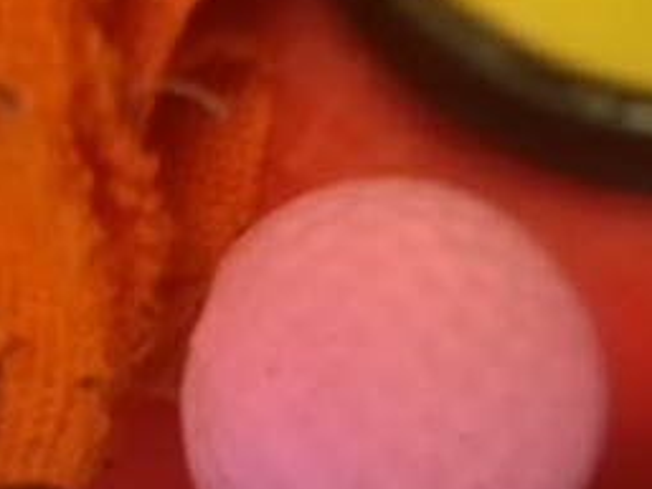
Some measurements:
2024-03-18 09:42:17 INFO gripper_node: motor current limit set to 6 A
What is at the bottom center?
a pink dimpled ball
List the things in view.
pink ball, orange cloth, yellow object with dark rim, red surface
I'd like the distance from the camera to the small pink dimpled ball at pixel (397, 396). I need it in cm. No need to be exact. Say it as you would aloud.
seven centimetres
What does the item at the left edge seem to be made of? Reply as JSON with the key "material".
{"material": "fabric"}
What distance is pixel (630, 29) from the camera at? I need it in cm. No need to be exact. Say it as you would aloud.
six centimetres
I want to know how far pixel (11, 467) is from the small pink dimpled ball at pixel (397, 396). I need it in cm. No need to be exact. Say it as you would aloud.
four centimetres
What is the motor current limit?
The motor current limit is 6 A.
